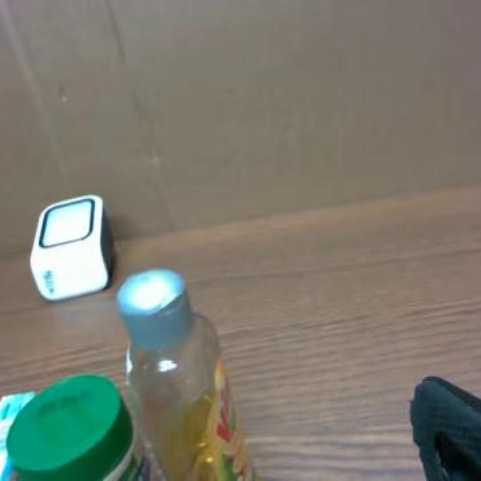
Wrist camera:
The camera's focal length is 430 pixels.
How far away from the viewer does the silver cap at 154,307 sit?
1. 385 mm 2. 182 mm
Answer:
2.
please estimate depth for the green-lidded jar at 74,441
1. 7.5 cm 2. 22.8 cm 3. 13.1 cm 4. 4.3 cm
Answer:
2.
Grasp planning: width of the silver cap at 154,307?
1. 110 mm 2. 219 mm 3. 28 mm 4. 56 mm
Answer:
3.
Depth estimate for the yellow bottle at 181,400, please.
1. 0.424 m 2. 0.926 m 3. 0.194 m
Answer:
3.
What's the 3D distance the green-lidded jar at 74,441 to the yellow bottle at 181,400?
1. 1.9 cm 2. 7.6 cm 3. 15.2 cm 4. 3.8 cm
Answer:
2.
